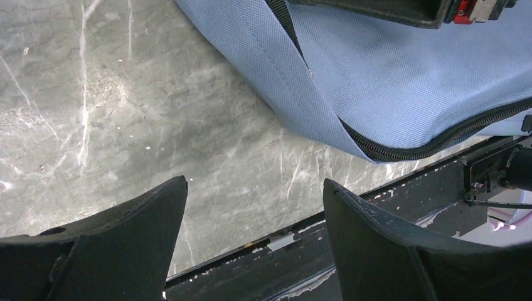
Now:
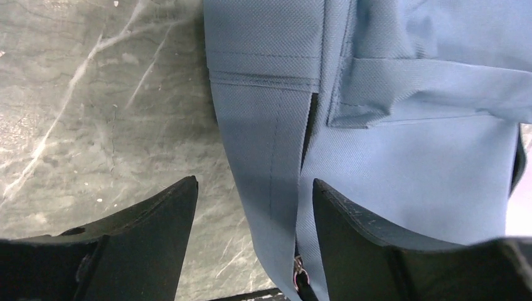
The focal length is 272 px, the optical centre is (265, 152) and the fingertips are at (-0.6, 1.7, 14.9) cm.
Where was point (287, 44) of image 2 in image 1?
out of view
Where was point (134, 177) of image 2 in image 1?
[165, 119]
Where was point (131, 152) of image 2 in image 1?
[152, 96]
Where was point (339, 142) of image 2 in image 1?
out of view
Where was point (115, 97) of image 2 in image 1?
[117, 53]
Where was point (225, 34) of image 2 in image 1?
out of view
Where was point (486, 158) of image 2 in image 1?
out of view
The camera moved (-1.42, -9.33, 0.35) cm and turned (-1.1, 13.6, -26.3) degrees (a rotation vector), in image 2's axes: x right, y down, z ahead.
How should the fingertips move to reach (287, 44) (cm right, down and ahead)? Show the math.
In image 1: out of view, so can't triangulate
Depth ≈ 13.2 cm
Right of the camera = (x − centre x) × depth ÷ focal length = (287 − 265) × 13.2 ÷ 272 = 1.1 cm
Down from the camera = (y − centre y) × depth ÷ focal length = (44 − 152) × 13.2 ÷ 272 = -5.2 cm
Offset = (right, down, depth) − fingertips = (1.1, -5.2, 13.2) − (-0.6, 1.7, 14.9) = (1.7, -6.9, -1.7) cm
Is that point where the fingertips would close? no
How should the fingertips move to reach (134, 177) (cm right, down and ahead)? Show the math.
In image 1: (165, 119)
Lens distortion: small
With the camera's turn undone = (165, 119) rotated by (1.1, -13.6, 26.3) degrees = (116, 48)
Shift in y = 48 − 177 = -129 px
Pixels from centre = 48 − 152 = -104 px
Depth = (focal length × move down − pixels from centre × move ahead) ÷ shift = (272 × (-9.33) − (-104) × 0.35) ÷ (-129) = (-2537.76 − (-36.4)) ÷ (-129) = -2501.36 ÷ (-129) = 19.4 cm
Right of the camera = (x − centre x) × depth ÷ focal length = (134 − 265) × 19.4 ÷ 272 = -9.3 cm
Down from the camera = (y − centre y) × depth ÷ focal length = (177 − 152) × 19.4 ÷ 272 = 1.8 cm
Offset = (right, down, depth) − fingertips = (-9.3, 1.8, 19.4) − (-0.6, 1.7, 14.9) = (-8.7, 0.1, 4.5) cm
Is that point where the fingertips would close? no
